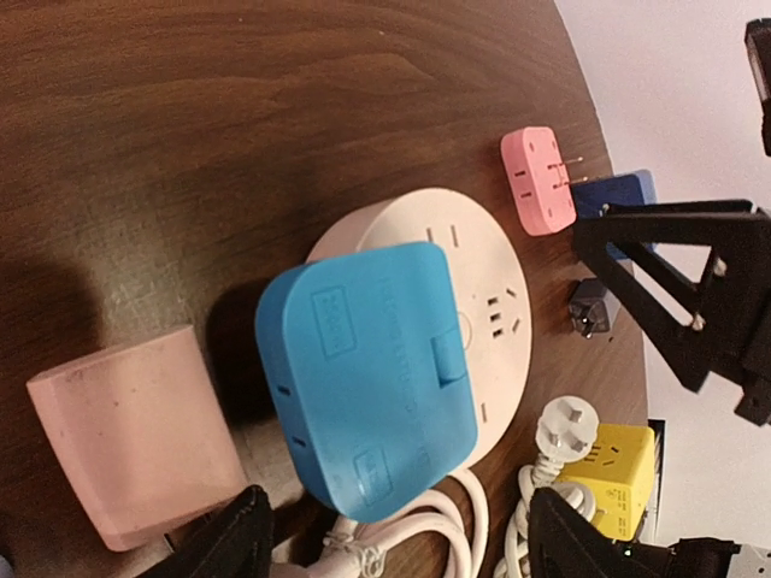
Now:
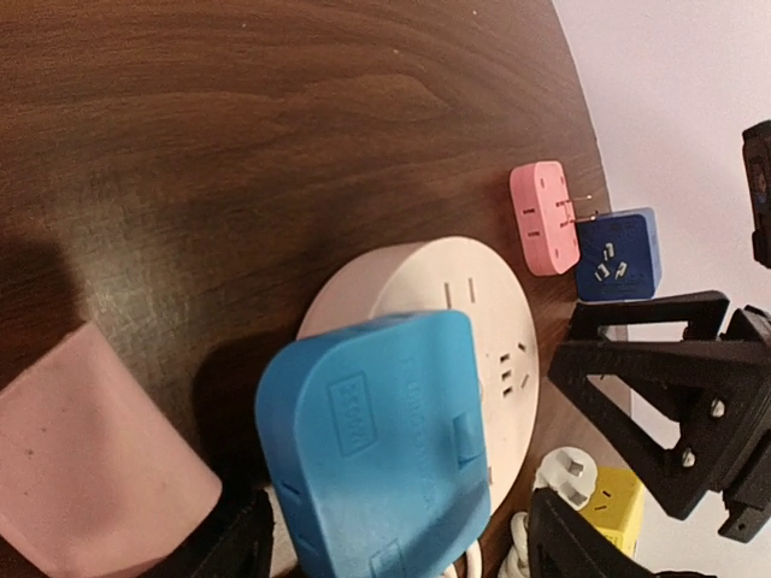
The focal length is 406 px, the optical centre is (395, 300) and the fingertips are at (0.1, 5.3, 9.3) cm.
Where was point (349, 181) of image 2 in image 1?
[343, 147]
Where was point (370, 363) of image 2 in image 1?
[349, 278]
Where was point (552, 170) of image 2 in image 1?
[542, 135]
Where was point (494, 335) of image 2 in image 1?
[480, 278]
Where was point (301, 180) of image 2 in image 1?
[298, 147]
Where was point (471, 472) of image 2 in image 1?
[454, 393]
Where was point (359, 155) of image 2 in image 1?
[351, 125]
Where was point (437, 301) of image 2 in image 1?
[418, 239]
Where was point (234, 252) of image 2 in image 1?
[241, 209]
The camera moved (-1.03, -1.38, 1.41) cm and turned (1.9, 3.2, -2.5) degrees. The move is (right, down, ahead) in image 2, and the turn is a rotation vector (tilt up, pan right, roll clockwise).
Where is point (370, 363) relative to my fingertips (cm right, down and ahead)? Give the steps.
Match in image 1: (349, 278)
Lens distortion: small
Corrected for the turn = (349, 278) rotated by (-1.9, -3.2, 2.5) degrees = (327, 289)
Parallax in y = 289 - 363 = -74 px
Pixels from centre = 289 - 300 = -11 px
Depth = (focal length * move down - pixels from centre * move ahead) / parallax = (406 * (-1.38) - (-11) * 1.41) / (-74) = (-560.28 - (-15.51)) / (-74) = -544.77 / (-74) = 7.4 cm
Right of the camera = (x - centre x) * depth / focal length = (370 - 395) * 7.4 / 406 = -0.5 cm
Down from the camera = (y - centre y) * depth / focal length = (363 - 300) * 7.4 / 406 = 1.1 cm
From the fingertips = (right, down, depth) - fingertips = (-0.5, 1.1, 7.4) - (0.1, 5.3, 9.3) = (-0.6, -4.2, -1.9) cm
Would closing now pinch that exact spot? no
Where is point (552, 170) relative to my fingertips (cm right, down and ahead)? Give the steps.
Match in image 1: (542, 135)
Lens distortion: too large to triangulate
Estimated depth ≈ 22.0 cm
Right of the camera ≈ 9.3 cm
Down from the camera ≈ -7.7 cm
From the fingertips = (right, down, depth) - fingertips = (9.3, -7.7, 22.0) - (0.1, 5.3, 9.3) = (9.2, -13.0, 12.7) cm
Would closing now pinch that exact spot? no
